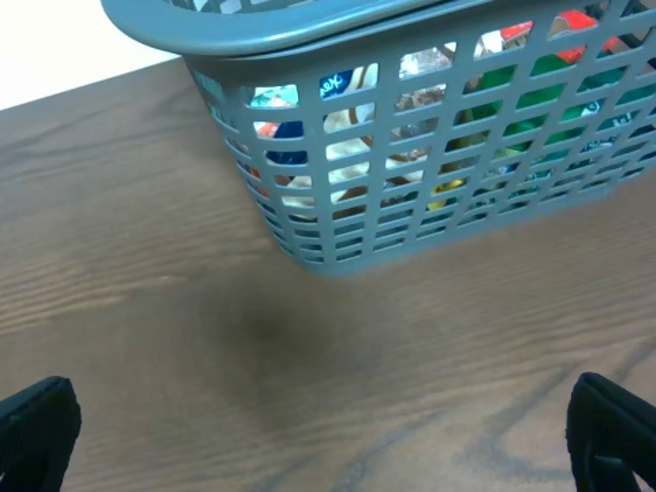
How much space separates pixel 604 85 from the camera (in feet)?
0.909

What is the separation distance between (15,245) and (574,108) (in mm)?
524

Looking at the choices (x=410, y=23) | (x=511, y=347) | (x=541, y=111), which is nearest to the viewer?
(x=410, y=23)

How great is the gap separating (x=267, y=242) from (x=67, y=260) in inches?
8.24

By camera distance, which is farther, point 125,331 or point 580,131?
point 125,331

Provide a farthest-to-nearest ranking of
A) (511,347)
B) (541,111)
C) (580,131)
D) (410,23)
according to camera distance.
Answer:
(511,347), (580,131), (541,111), (410,23)

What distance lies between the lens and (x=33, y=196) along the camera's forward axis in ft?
1.587

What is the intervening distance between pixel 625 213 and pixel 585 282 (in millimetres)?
89

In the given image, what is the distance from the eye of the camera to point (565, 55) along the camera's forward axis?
0.828 ft

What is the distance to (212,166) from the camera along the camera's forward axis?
1.621 ft

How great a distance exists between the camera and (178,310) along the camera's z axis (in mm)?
400

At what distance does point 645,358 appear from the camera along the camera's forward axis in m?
0.366

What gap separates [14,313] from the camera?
0.404 metres

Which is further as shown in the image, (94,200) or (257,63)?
(94,200)

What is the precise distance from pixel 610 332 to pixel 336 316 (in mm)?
220

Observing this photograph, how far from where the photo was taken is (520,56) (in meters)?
0.224

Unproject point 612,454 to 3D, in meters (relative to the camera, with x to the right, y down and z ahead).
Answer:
(0.052, 0.038, 0.085)

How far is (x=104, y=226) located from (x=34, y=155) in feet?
0.551

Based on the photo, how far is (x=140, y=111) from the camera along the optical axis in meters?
0.551

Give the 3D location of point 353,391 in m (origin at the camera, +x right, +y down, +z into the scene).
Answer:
(0.019, 0.117, 0.358)

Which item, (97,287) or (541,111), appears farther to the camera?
(97,287)

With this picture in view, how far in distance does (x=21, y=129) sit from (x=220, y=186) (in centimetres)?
30.8

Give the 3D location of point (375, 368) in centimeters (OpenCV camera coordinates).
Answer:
(3.8, 10.0, 36.8)
